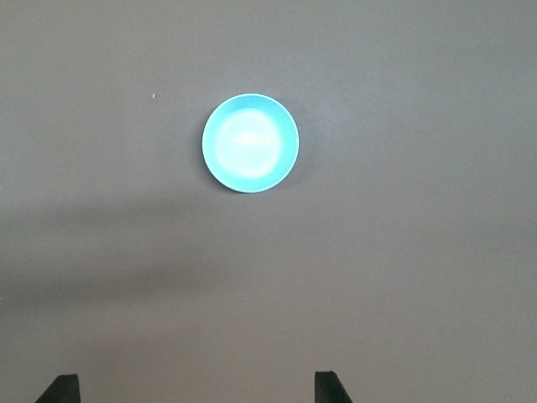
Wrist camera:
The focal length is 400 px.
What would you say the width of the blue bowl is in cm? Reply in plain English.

The blue bowl is approximately 12.0 cm in width.

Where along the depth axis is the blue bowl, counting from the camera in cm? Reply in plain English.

Along the camera's viewing axis, the blue bowl is 52.1 cm out.

